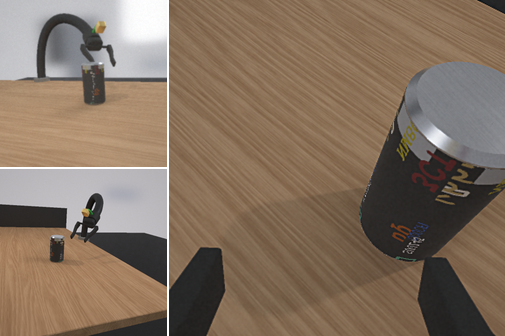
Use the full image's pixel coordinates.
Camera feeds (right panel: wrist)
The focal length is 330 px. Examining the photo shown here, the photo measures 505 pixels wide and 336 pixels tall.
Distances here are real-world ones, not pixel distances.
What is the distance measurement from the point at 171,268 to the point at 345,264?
114 millimetres

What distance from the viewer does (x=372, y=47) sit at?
37.2cm

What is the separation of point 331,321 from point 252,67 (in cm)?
24.4

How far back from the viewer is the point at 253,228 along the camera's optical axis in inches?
9.20

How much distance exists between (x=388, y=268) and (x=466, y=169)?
0.374 feet

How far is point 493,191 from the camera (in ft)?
0.514

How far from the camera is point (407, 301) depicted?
0.220 m

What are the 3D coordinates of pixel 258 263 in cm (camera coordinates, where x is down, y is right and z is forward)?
(6.4, -5.2, 22.0)

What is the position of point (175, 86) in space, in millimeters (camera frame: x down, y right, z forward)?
(-74, -149, 301)

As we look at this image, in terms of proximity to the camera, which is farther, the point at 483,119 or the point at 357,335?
the point at 357,335

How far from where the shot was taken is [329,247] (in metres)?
0.234

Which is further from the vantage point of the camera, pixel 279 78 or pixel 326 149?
pixel 279 78

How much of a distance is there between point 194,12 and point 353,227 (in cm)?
30.4

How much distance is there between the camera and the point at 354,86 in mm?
332

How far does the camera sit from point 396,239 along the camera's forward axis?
0.687 ft

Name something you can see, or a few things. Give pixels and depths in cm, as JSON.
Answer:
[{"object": "can", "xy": [448, 157], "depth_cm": 14.1}]

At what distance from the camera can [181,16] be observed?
1.185 feet

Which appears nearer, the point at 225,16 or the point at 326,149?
the point at 326,149
